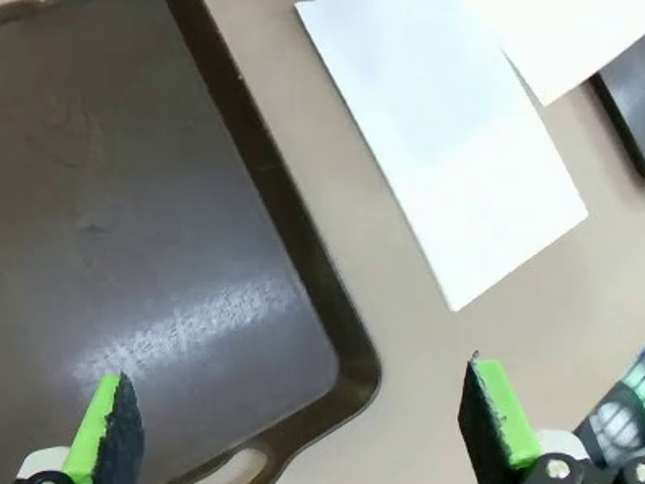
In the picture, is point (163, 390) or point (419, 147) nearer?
point (163, 390)

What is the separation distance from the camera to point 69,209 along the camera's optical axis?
1.205 feet

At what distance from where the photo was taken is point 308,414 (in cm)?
39.7

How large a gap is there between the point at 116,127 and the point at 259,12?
0.169 m

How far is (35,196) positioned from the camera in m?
0.359

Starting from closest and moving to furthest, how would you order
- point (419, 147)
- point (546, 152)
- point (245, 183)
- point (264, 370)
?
point (264, 370), point (245, 183), point (419, 147), point (546, 152)

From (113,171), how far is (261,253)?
119 mm

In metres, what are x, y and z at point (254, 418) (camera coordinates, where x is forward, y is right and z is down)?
(0.386, -0.044, 0.120)

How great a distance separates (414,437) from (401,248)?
15.1 centimetres

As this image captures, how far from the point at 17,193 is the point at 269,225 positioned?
18.0 cm

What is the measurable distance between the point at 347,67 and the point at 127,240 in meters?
0.245

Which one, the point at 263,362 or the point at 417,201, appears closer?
the point at 263,362

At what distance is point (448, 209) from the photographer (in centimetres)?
50.4

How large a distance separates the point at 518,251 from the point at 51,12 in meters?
0.452

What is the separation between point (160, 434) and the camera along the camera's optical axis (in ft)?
1.172

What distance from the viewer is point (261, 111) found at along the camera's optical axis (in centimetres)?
41.8

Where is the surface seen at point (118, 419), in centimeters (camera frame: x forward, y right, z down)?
(12.3, -4.5, 4.0)

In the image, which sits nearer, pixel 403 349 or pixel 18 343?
pixel 18 343

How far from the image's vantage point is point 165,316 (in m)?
0.378

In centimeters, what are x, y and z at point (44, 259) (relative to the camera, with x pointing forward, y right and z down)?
(35.3, -17.9, 1.4)

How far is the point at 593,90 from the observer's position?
647 millimetres

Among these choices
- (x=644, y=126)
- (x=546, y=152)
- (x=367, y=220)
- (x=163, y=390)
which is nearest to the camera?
(x=163, y=390)

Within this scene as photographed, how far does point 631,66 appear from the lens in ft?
2.291
